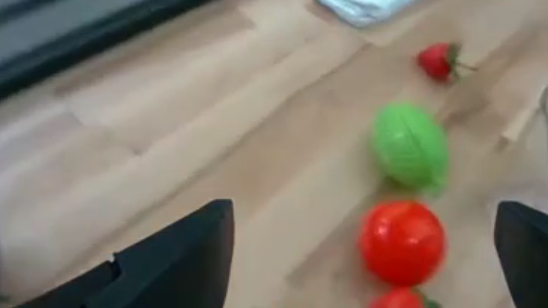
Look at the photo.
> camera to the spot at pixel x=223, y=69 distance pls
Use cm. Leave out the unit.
40.0
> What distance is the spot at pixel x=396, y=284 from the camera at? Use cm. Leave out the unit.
28.7
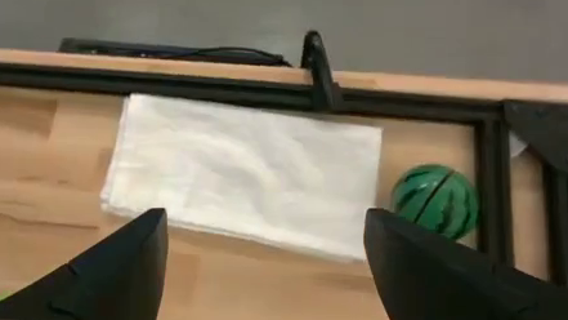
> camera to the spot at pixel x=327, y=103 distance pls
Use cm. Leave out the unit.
37.0
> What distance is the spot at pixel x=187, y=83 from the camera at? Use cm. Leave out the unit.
38.6
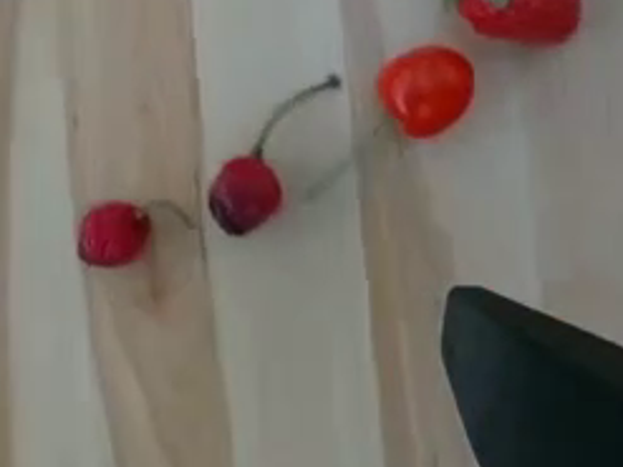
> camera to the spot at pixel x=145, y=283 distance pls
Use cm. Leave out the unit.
24.9
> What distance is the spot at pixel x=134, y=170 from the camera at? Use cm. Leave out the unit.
24.7
